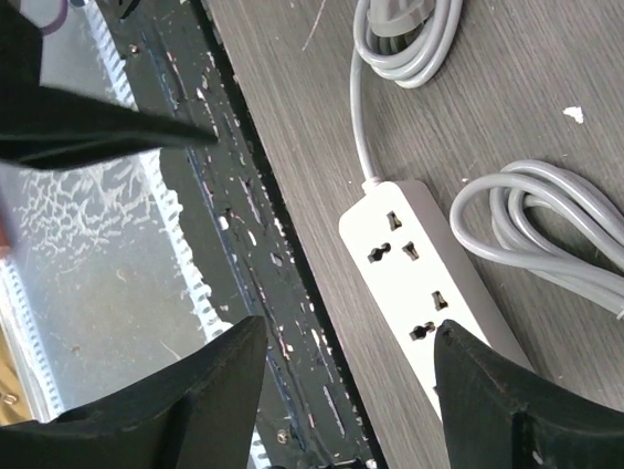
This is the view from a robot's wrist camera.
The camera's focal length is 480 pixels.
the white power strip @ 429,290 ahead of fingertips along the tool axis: 72 millimetres
